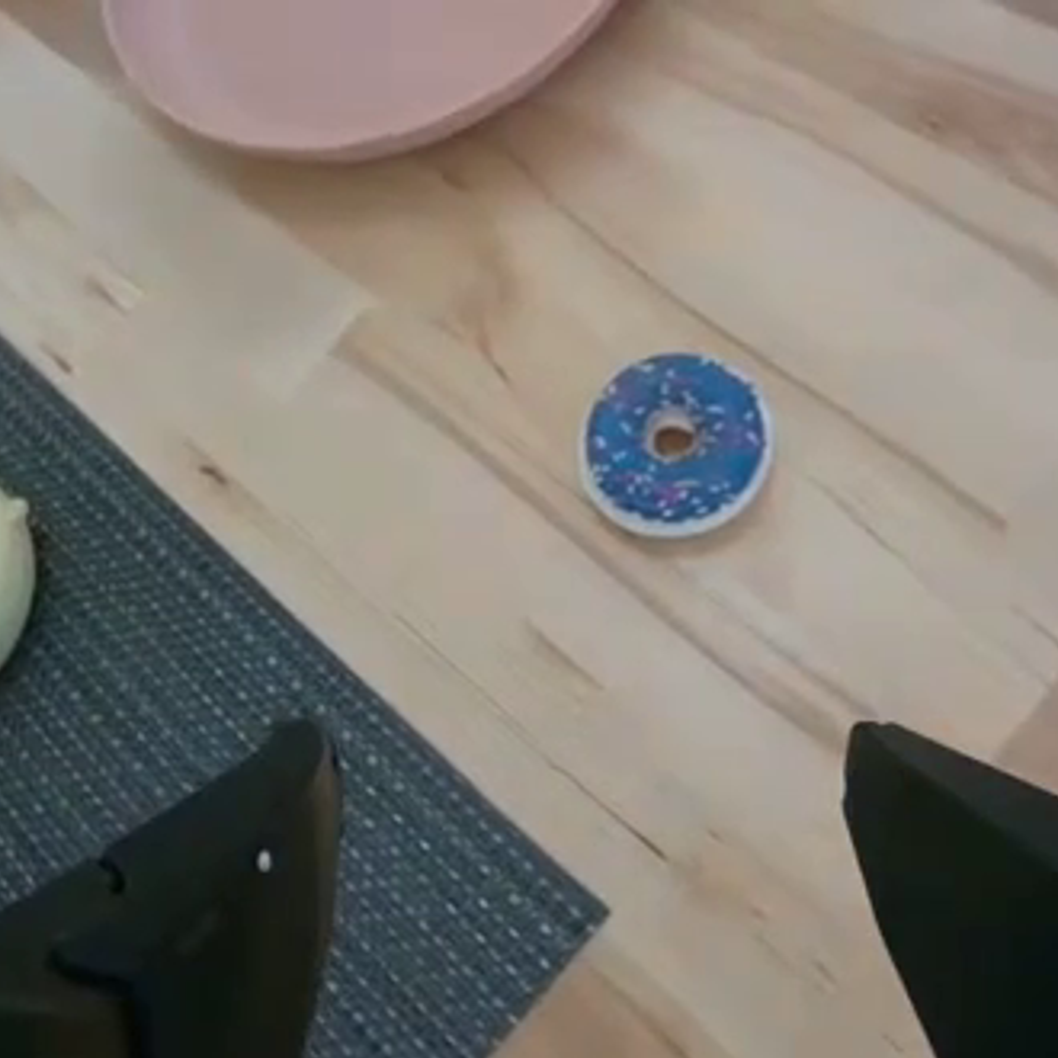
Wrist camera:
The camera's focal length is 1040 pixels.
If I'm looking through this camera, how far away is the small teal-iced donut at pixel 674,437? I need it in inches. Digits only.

10.5

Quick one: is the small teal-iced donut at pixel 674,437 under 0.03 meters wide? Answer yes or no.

No.

